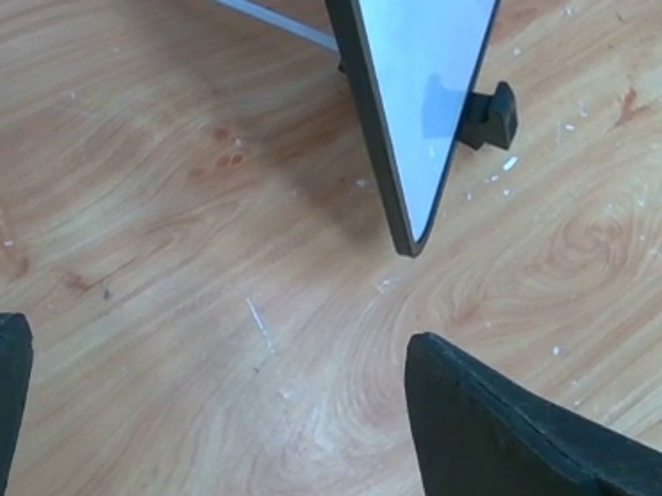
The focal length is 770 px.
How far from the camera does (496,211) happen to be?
1.074 feet

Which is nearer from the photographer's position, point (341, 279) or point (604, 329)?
point (341, 279)

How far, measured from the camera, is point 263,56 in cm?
30.3

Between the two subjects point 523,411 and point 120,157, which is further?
point 120,157

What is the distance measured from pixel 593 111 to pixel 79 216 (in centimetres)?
23.2

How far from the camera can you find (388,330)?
0.29 m

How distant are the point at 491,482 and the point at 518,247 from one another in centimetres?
23.1

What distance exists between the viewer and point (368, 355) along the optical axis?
0.29 meters

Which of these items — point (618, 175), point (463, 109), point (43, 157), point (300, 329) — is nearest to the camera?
point (43, 157)

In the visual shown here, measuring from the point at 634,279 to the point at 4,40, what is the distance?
0.891ft

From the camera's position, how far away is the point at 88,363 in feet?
0.81

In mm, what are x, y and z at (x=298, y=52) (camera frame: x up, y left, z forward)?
(78, 14, 309)

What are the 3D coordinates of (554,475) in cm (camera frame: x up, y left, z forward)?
(-2.4, -2.3, 8.6)

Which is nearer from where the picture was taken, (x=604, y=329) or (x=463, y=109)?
(x=463, y=109)

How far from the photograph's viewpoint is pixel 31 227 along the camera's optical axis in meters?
0.25

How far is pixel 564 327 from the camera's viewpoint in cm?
32.6

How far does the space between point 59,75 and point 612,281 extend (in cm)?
23.8

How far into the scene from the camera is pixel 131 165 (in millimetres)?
271

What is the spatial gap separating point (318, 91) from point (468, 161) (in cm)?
6.9

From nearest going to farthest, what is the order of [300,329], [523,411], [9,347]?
[523,411] → [9,347] → [300,329]

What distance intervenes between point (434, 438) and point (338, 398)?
0.15m

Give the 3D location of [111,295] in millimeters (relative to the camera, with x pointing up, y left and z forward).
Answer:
(-16, 75, 257)

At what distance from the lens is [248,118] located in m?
0.29
